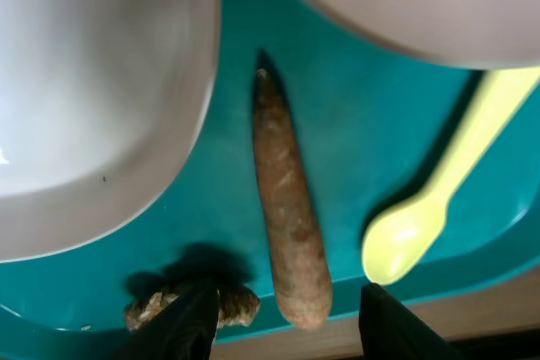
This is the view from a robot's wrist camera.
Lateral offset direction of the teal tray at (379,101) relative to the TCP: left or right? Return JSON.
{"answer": "right"}
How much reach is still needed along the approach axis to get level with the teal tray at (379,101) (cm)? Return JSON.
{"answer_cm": 4}
